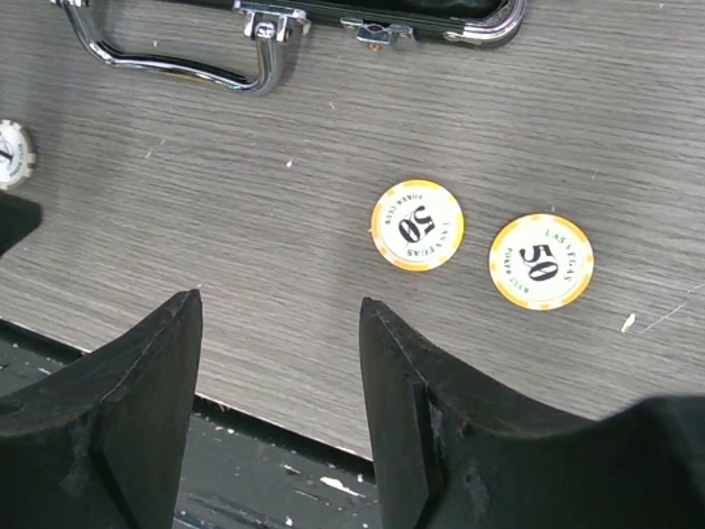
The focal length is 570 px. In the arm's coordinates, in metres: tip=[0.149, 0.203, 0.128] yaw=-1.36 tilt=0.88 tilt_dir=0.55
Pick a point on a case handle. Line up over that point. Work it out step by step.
Case handle: at (270, 24)
Where the gripper would land: (377, 268)
Error right in the picture ≈ -0.037 m
Error up in the picture ≈ 0.103 m
Picture right, in the arm's axes = (cos(yaw), sin(yaw)) = (cos(-1.36), sin(-1.36)) = (0.209, -0.978)
Picture up, in the arm's axes = (-sin(yaw), cos(yaw)) = (0.978, 0.209)
Move = error right × picture right + error up × picture up = -0.037 × (0.209, -0.978) + 0.103 × (0.978, 0.209) = (0.093, 0.058) m
Target = tip + move = (0.149, 0.203) + (0.093, 0.058) = (0.242, 0.261) m
Length of the move = √(0.093² + 0.058²) = 0.110 m
Lined up before moving (within 0.02 m)? 0.110 ≥ 0.02, so no
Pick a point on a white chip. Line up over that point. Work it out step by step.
White chip: at (5, 144)
Where the gripper would land: (377, 268)
Error right in the picture ≈ -0.214 m
Error up in the picture ≈ 0.063 m
Picture right, in the arm's axes = (cos(yaw), sin(yaw)) = (cos(-1.36), sin(-1.36)) = (0.209, -0.978)
Picture up, in the arm's axes = (-sin(yaw), cos(yaw)) = (0.978, 0.209)
Move = error right × picture right + error up × picture up = -0.214 × (0.209, -0.978) + 0.063 × (0.978, 0.209) = (0.017, 0.222) m
Target = tip + move = (0.149, 0.203) + (0.017, 0.222) = (0.166, 0.425) m
Length of the move = √(0.017² + 0.222²) = 0.223 m
Lined up before moving (within 0.02 m)? 0.223 ≥ 0.02, so no
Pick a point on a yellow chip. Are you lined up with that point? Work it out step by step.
Yellow chip: at (417, 222)
Where the gripper would land: (377, 268)
Error right in the picture ≈ 0.018 m
Error up in the picture ≈ 0.022 m
Picture right, in the arm's axes = (cos(yaw), sin(yaw)) = (cos(-1.36), sin(-1.36)) = (0.209, -0.978)
Picture up, in the arm's axes = (-sin(yaw), cos(yaw)) = (0.978, 0.209)
Move = error right × picture right + error up × picture up = 0.018 × (0.209, -0.978) + 0.022 × (0.978, 0.209) = (0.025, -0.013) m
Target = tip + move = (0.149, 0.203) + (0.025, -0.013) = (0.174, 0.190) m
Length of the move = √(0.025² + (-0.013)²) = 0.028 m
Lined up (within 0.02 m)? 0.028 ≥ 0.02, so no
